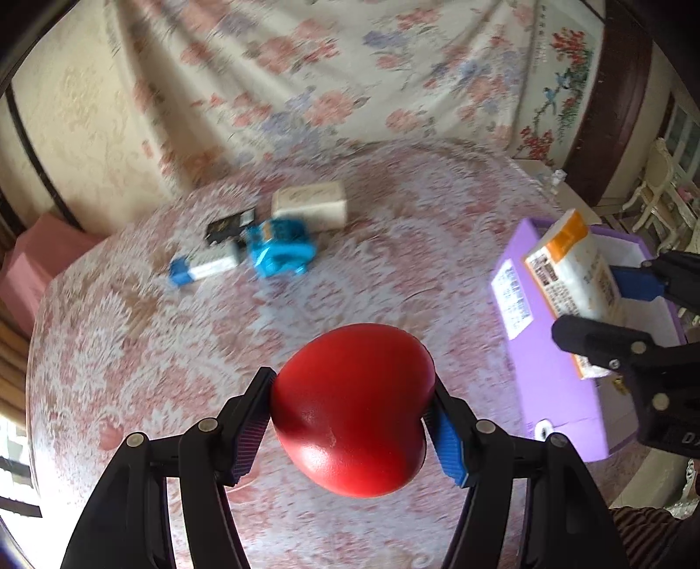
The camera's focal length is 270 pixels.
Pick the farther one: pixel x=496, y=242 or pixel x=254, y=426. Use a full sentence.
Of the pair pixel x=496, y=242 and pixel x=254, y=426, the one farther out is pixel x=496, y=242.
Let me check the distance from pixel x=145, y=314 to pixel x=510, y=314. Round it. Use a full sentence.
Measured point to point, pixel x=145, y=314 and pixel x=510, y=314 are 50 cm apart.
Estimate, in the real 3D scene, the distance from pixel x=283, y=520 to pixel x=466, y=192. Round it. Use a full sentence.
From pixel x=283, y=520 to pixel x=466, y=192 it is 54 cm.
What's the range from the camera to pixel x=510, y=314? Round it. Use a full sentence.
The photo places pixel x=510, y=314 at a depth of 26 cm.
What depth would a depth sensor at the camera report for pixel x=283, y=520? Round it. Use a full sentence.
Pixel x=283, y=520 is at a depth of 19 cm.
